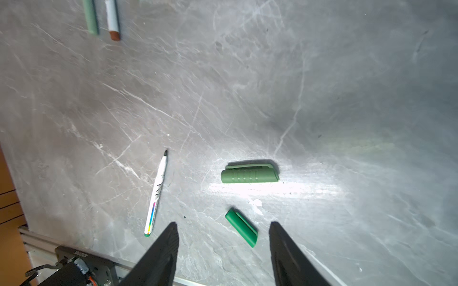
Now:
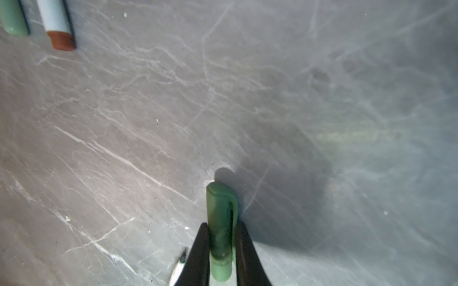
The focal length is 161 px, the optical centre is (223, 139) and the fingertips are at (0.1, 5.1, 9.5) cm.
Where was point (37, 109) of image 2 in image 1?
[95, 74]
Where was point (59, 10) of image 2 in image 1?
[115, 21]
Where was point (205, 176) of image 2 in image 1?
[177, 100]
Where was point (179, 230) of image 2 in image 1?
[164, 137]
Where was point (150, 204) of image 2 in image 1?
[150, 123]
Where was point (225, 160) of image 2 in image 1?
[185, 89]
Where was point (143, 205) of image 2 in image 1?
[146, 125]
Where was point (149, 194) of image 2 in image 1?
[150, 116]
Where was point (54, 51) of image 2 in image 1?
[109, 41]
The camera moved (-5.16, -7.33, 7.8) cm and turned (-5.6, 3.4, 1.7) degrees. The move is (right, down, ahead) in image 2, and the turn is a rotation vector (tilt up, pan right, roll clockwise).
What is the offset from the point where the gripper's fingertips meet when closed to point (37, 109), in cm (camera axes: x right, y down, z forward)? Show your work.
Same point in image 1: (95, 74)
Lens distortion: small, but non-square pixels can throw off triangulation
Estimated depth ≈ 11.1 cm
Right of the camera = (x − centre x) × depth ÷ focal length = (37 − 223) × 11.1 ÷ 161 = -12.8 cm
Down from the camera = (y − centre y) × depth ÷ focal length = (109 − 139) × 11.1 ÷ 161 = -2.1 cm
From the fingertips = (right, down, depth) − fingertips = (-12.8, -2.1, 11.1) − (0.1, 5.1, 9.5) = (-12.9, -7.2, 1.6) cm
Between the fingers? no
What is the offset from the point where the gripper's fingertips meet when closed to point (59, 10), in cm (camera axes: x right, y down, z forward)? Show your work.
Same point in image 1: (115, 21)
Lens distortion: small
Corrected for the turn = (115, 21) rotated by (5.6, -3.4, -1.7) degrees = (86, -8)
Shift in x = 86 − 59 = 27 px
Pixels from centre = 86 − 223 = -137 px
Depth = (focal length × move right − pixels from centre × move ahead) ÷ shift = (161 × (-5.16) − (-137) × 7.8) ÷ 27 = (-830.76 − (-1068.6)) ÷ 27 = 237.84 ÷ 27 = 8.8 cm
Right of the camera ≈ -9.0 cm
Down from the camera ≈ -6.6 cm
From the fingertips = (right, down, depth) − fingertips = (-9.0, -6.6, 8.8) − (0.1, 5.1, 9.5) = (-9.1, -11.7, -0.7) cm
Between the fingers? no
